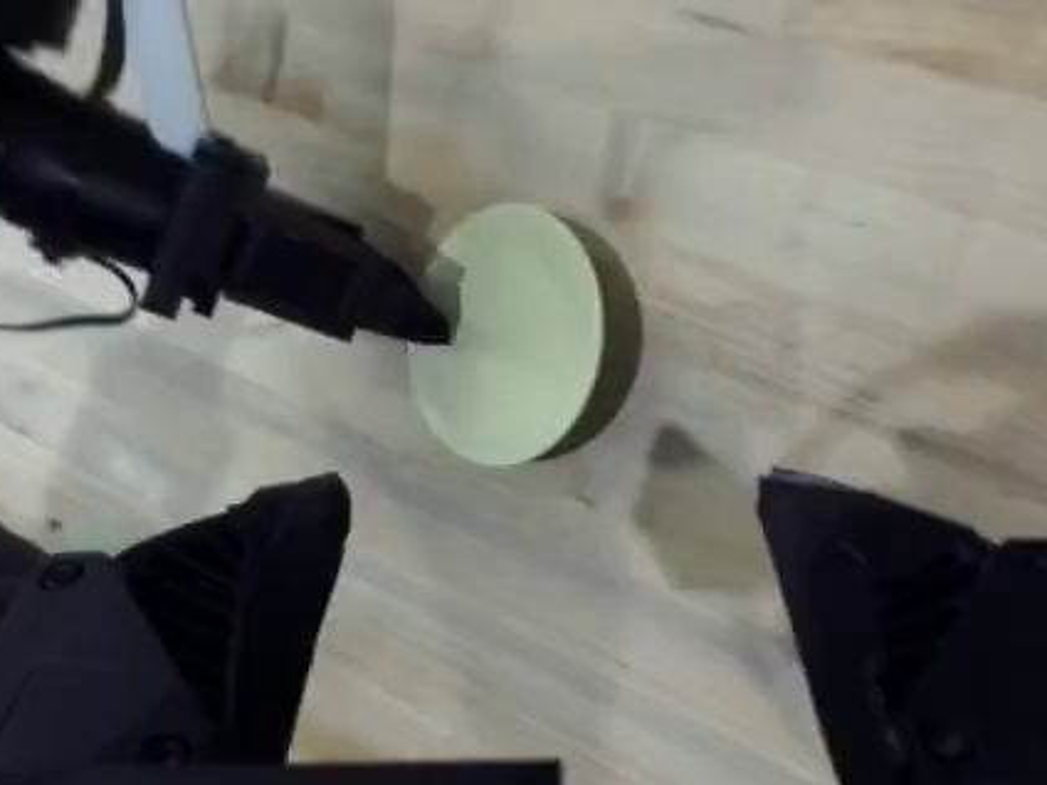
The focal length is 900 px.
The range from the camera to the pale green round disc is 39.2 cm.
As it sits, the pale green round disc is 2.7 cm tall.
